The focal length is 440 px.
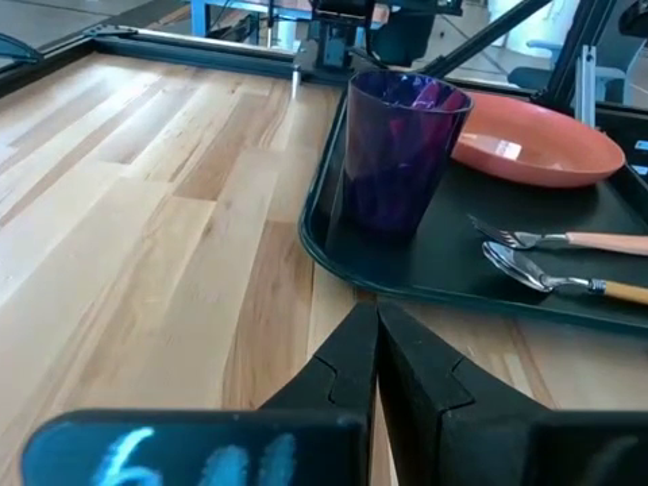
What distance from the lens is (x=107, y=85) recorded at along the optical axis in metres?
0.577

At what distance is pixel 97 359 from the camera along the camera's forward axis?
24.0cm

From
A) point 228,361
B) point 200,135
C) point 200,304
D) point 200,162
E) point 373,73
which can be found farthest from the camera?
point 200,135

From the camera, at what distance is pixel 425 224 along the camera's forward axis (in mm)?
387

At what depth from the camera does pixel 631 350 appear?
28.6 cm

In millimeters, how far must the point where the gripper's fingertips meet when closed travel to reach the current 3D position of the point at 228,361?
162

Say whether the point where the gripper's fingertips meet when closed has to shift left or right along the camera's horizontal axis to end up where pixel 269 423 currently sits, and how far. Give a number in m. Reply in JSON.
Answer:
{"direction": "left", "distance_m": 0.018}

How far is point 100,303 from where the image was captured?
27.3cm

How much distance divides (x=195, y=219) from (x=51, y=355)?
148 millimetres

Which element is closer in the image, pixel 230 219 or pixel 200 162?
pixel 230 219

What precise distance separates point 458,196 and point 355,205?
13.5 cm

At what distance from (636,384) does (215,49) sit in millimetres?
709

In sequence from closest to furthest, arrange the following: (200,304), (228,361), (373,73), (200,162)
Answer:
(228,361), (200,304), (373,73), (200,162)

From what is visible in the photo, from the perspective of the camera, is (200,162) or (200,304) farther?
(200,162)

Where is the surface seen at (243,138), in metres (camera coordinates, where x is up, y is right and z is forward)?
(0.117, -0.090, 0.495)

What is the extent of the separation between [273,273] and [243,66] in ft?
1.618

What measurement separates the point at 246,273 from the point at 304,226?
6.1cm

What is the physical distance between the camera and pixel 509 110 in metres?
0.612

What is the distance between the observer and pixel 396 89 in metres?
0.351

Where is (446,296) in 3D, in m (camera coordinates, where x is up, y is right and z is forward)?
(-0.036, 0.082, 0.290)

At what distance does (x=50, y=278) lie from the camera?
0.285 m

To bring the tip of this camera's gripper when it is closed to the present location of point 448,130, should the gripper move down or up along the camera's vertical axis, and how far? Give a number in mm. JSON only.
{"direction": "up", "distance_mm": 97}

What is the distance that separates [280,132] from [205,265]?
0.253 m

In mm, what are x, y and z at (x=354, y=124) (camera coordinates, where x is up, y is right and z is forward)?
(85, 22, 315)

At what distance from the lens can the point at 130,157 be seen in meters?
0.428

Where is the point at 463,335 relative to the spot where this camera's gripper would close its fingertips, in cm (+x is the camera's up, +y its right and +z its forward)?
(-4.1, 7.8, 17.4)

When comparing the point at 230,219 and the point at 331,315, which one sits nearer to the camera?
the point at 331,315
